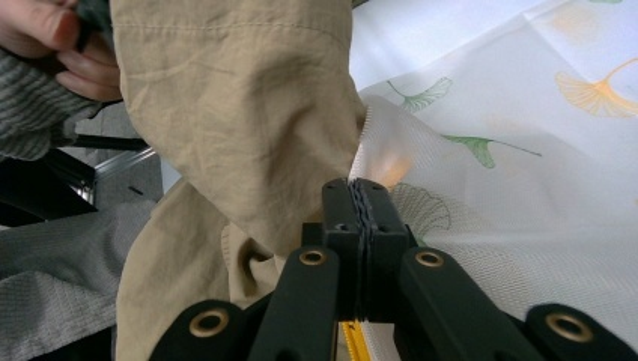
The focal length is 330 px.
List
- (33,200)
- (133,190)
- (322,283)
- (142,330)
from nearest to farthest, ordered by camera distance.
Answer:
1. (322,283)
2. (142,330)
3. (33,200)
4. (133,190)

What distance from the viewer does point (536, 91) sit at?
252mm

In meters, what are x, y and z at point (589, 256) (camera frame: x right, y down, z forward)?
(0.158, 0.045, 0.190)

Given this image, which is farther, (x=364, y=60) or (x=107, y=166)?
(x=107, y=166)

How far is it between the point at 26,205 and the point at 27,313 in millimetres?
264

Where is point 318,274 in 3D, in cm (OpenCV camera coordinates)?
(0.0, 1.9, 6.5)

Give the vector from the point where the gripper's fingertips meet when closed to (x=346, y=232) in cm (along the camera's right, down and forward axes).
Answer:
(-0.2, 0.6, -3.4)

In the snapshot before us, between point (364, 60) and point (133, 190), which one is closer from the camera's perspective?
point (364, 60)

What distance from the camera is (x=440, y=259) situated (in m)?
0.070

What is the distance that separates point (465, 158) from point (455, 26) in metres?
0.151

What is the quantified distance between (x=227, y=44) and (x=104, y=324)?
1.224 ft

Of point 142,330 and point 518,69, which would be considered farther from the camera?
point 518,69

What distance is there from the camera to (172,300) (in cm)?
22.6

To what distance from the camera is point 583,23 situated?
0.877ft

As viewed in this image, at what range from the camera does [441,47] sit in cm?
30.2

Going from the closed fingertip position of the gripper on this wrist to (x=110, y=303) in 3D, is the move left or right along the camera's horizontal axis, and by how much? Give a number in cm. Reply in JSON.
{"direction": "left", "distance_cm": 24.3}

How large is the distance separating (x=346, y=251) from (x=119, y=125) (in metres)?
1.661

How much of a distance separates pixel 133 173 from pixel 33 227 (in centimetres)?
91.5

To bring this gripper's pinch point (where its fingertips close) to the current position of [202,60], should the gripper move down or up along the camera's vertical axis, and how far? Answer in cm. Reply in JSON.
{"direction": "up", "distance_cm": 5.2}

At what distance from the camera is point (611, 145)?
8.55 inches

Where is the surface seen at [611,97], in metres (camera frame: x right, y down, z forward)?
(0.209, -0.059, 0.232)

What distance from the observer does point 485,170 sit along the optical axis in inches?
9.19

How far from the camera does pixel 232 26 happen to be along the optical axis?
0.103 m

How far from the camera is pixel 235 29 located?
0.338 ft

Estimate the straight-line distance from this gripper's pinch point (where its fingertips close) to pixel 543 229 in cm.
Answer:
16.5

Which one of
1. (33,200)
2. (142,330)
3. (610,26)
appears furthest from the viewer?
(33,200)
